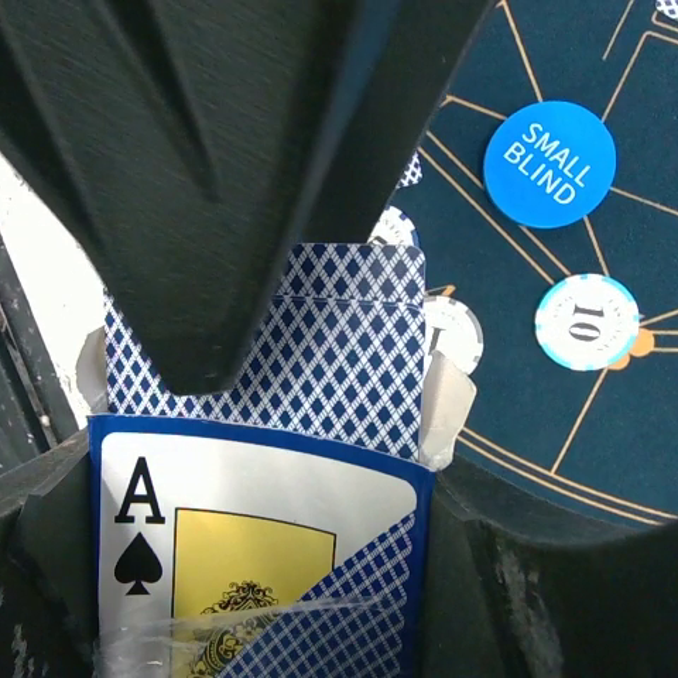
| width of the blue small-blind disc | 5.0 cm |
| the chip @ (585, 318) width, estimated | 4.0 cm |
| depth at the chip @ (585, 318) | 22.7 cm |
